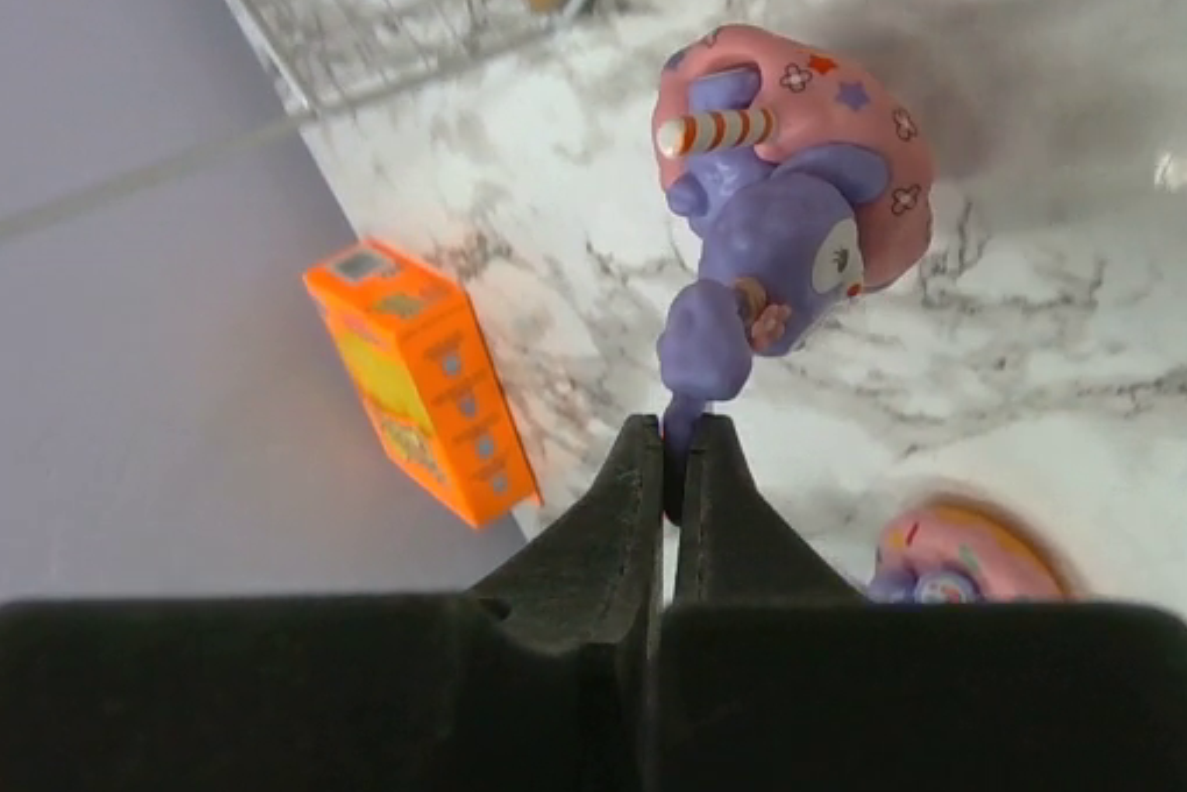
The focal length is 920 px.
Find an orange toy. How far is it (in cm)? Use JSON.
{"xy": [403, 324], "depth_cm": 42.9}
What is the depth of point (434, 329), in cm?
44.0
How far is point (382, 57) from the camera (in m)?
0.383
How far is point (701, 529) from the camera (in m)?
0.096
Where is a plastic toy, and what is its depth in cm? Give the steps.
Location: (797, 168)
Endpoints: (701, 238), (929, 233)
Span in the image = √((929 − 701)² + (238 − 233)²) = 228 px
True span ≈ 4.4 cm
Depth = focal length × true span ÷ span in the image = 920 × 4.4 ÷ 228 = 17.8 cm
